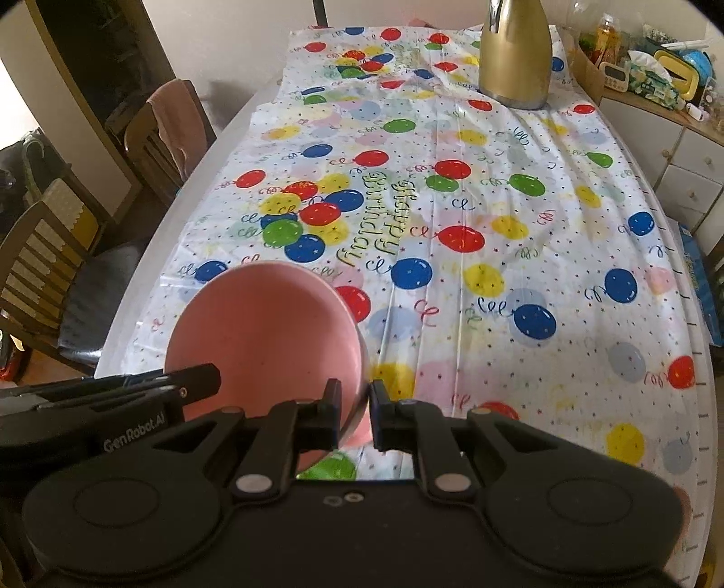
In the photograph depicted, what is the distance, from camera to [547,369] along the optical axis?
27.9cm

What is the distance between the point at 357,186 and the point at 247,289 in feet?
1.02

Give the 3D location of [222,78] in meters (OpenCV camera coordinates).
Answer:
(-0.470, -0.811, 0.920)

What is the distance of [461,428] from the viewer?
84 mm

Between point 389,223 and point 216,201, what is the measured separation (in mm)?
271

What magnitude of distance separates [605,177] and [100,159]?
2.38 meters

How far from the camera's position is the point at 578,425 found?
0.25 metres

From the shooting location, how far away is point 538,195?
381 millimetres

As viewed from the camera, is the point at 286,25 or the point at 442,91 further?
the point at 286,25

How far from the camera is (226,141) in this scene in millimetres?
561

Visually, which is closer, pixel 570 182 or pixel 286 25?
pixel 570 182

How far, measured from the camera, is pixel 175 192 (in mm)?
912

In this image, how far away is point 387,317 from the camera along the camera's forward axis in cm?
33.1

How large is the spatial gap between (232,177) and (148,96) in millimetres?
2923

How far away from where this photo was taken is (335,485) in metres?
0.06

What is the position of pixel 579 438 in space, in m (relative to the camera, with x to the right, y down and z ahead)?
(0.205, 0.119, 0.242)

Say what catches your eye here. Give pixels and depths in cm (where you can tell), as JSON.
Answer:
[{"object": "bowl", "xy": [267, 335], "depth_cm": 17.9}, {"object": "cluttered cabinet", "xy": [656, 68]}]

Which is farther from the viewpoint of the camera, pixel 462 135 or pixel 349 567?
pixel 462 135
